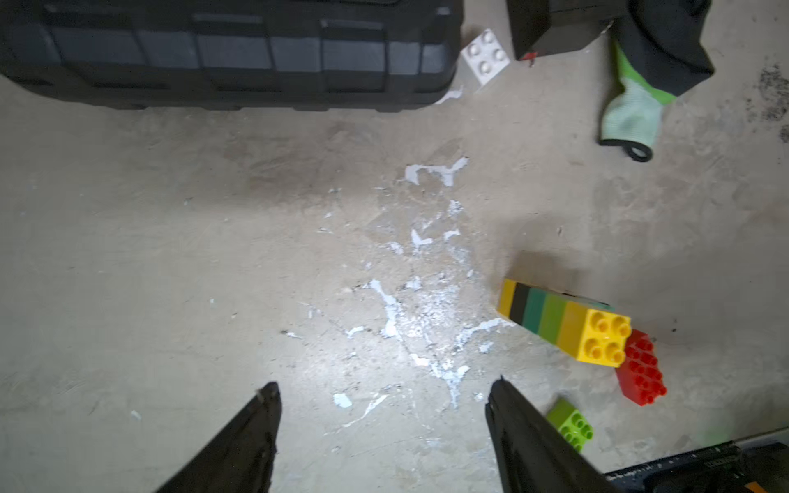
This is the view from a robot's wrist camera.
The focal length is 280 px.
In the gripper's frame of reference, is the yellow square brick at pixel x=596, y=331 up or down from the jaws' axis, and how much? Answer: down by 0.035 m
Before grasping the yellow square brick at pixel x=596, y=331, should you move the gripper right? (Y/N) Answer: Y
